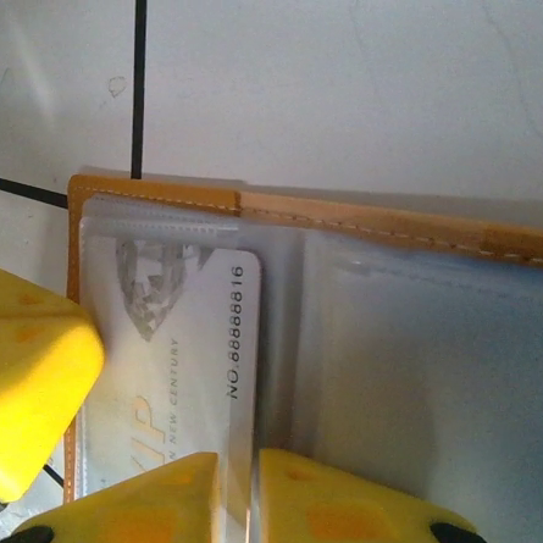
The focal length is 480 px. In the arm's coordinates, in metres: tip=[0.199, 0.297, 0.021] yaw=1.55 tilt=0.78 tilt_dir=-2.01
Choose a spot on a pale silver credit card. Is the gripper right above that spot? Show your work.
Pale silver credit card: at (173, 308)
Going straight down, the gripper lands at: (244, 471)
Offset right in the picture ≈ -0.018 m
Offset up in the picture ≈ 0.031 m
Picture right, in the arm's axes = (cos(yaw), sin(yaw)) = (cos(1.55), sin(1.55)) = (0.021, 1.000)
Picture up, in the arm's axes = (-sin(yaw), cos(yaw)) = (-1.000, 0.021)
Move = offset right · picture right + offset up · picture up = -0.018 · (0.021, 1.000) + 0.031 · (-1.000, 0.021) = (-0.031, -0.017) m
Target = tip + move = (0.199, 0.297) + (-0.031, -0.017) = (0.168, 0.280) m
Distance to move = √((-0.031)² + (-0.017)²) = 0.035 m
Lined up (within 0.02 m)? 0.035 ≥ 0.02, so no
